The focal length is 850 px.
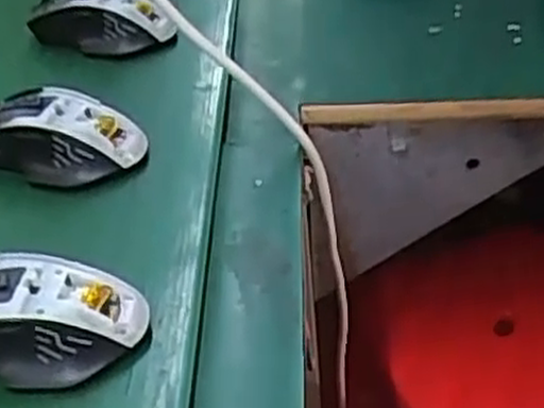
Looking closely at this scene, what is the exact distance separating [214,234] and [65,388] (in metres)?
0.12

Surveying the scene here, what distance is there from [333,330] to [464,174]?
0.20 m

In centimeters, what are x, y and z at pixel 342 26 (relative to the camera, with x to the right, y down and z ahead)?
(5.9, -14.5, 69.7)

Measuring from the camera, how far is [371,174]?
2.139 ft

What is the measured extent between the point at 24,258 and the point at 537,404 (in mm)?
542

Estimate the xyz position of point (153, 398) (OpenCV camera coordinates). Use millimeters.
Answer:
(-56, 94, 415)

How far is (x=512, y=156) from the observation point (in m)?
0.64

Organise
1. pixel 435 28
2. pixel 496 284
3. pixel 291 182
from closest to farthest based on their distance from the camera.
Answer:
pixel 291 182, pixel 435 28, pixel 496 284

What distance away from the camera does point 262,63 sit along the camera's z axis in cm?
67.1

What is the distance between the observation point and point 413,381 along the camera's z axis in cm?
78.1

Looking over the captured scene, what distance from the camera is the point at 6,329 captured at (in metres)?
0.42

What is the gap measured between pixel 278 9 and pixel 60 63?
0.18m

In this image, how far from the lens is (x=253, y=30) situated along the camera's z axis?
70.1 centimetres

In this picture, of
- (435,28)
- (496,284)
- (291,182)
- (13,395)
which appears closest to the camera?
(13,395)

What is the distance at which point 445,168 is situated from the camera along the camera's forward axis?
64.8cm

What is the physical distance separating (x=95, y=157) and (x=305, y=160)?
135 mm

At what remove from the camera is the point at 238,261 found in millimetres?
479

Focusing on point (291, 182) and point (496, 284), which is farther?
point (496, 284)

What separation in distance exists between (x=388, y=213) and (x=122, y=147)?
22.2 centimetres

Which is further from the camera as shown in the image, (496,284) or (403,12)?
(496,284)

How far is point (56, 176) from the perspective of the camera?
1.844 ft

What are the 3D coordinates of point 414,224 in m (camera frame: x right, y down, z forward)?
(0.117, 0.017, 0.685)

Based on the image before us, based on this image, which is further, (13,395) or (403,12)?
(403,12)
